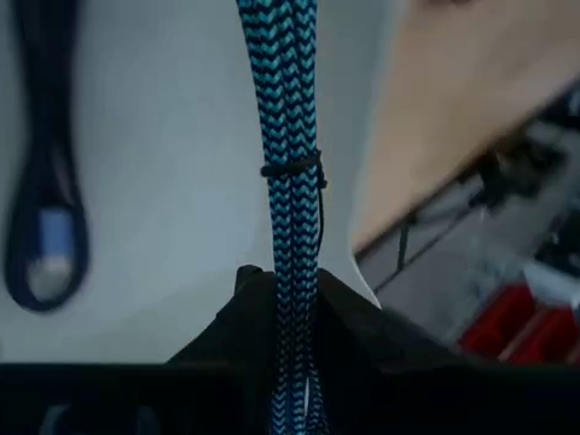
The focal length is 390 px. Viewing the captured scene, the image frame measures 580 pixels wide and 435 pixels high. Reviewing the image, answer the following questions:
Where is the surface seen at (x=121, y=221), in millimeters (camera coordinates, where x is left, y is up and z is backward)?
(71, -2, -159)

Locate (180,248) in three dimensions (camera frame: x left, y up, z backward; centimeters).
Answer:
(5.4, -1.5, -18.9)

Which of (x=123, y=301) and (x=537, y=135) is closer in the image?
(x=123, y=301)

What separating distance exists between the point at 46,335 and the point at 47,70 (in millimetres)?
112

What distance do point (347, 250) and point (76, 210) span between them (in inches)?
7.83

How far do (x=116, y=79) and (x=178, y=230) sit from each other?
0.244 feet

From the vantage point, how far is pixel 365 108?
0.753 feet

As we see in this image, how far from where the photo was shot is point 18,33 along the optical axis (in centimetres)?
10.7

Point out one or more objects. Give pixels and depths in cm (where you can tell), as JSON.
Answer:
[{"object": "black tie", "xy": [291, 170]}, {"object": "dark blue cable", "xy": [44, 170]}, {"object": "tray", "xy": [172, 181], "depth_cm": 16.7}, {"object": "teal braided cable", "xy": [285, 110]}]

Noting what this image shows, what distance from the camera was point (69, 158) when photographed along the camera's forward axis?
13.4cm

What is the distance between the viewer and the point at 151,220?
6.67 inches

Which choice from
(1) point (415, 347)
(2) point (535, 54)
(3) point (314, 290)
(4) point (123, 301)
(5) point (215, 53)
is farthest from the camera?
(2) point (535, 54)

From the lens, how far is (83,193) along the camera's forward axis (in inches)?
5.64

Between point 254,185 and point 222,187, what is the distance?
1.9 centimetres

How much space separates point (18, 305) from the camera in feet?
0.482

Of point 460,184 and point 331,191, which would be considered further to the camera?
point 460,184

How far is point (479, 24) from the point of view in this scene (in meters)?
0.263

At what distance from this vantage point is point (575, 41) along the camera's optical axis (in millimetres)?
380
